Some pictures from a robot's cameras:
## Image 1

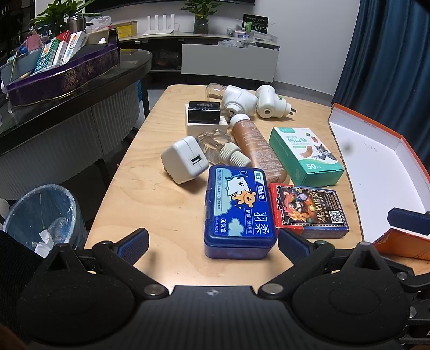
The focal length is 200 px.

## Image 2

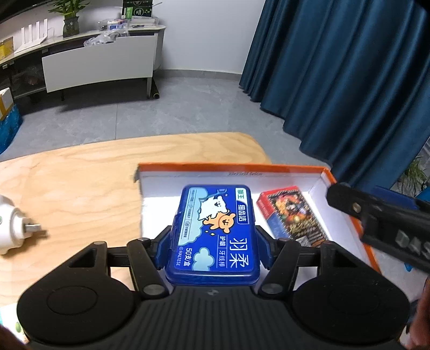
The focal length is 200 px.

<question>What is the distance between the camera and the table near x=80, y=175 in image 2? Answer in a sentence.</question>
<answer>Its depth is about 208 mm.</answer>
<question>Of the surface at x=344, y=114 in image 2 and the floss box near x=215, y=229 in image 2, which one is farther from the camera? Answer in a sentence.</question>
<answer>The surface at x=344, y=114 in image 2 is farther.</answer>
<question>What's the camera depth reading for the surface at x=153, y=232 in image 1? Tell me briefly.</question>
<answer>Somewhere near 159 mm.</answer>
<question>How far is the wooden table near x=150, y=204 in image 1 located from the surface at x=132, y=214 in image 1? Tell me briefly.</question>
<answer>Roughly 19 mm in a straight line.</answer>
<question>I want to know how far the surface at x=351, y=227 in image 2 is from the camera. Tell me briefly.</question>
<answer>Looks like 187 mm.</answer>
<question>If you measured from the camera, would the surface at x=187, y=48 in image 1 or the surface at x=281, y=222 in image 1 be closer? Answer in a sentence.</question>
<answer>The closer one is the surface at x=281, y=222 in image 1.</answer>
